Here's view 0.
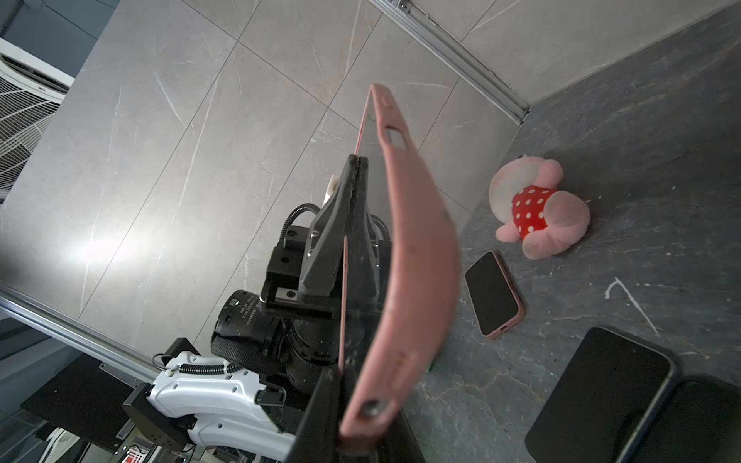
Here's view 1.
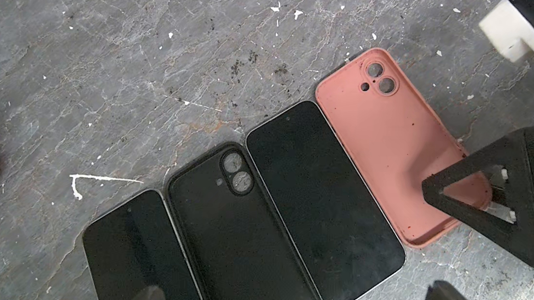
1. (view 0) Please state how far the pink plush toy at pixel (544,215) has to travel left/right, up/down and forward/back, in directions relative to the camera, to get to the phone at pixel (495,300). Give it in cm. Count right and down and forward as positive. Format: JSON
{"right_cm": -2.2, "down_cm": 11.9, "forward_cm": 7.8}
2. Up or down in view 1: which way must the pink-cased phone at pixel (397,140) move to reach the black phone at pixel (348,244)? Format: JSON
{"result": "down"}
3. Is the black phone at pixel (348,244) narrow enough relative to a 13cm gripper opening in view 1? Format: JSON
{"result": true}
